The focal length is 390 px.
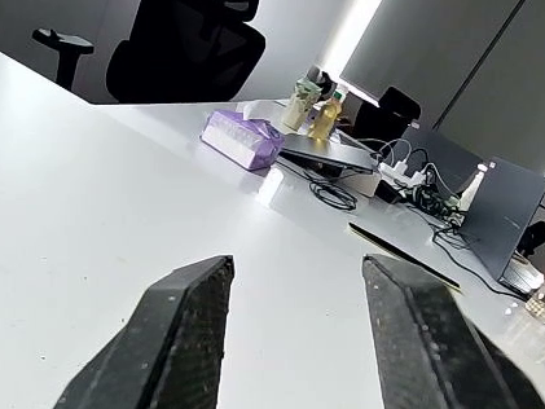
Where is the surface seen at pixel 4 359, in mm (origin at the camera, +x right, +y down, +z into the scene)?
(-119, 69, 175)

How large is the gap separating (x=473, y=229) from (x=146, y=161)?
2.945 ft

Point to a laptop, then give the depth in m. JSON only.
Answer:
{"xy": [496, 215], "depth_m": 0.930}

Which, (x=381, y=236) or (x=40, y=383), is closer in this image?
(x=40, y=383)

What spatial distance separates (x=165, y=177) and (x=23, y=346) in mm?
269

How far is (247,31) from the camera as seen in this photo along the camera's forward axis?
1634 millimetres

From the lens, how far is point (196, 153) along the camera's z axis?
1.894 ft

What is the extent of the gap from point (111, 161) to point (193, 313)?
0.37m

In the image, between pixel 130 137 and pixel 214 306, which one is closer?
pixel 214 306

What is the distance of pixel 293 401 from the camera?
232mm

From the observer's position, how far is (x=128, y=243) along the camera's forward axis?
29.5cm

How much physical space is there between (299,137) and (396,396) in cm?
100.4

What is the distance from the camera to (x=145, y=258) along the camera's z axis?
290 mm

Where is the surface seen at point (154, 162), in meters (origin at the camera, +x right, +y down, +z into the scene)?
(-0.133, -0.047, 0.459)

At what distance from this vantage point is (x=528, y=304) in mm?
744

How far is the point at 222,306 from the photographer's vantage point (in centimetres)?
9.1

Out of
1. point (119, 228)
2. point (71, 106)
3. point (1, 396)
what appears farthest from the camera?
point (71, 106)

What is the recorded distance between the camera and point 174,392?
0.194 ft

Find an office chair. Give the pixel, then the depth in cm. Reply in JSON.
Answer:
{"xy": [184, 34], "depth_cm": 160.2}
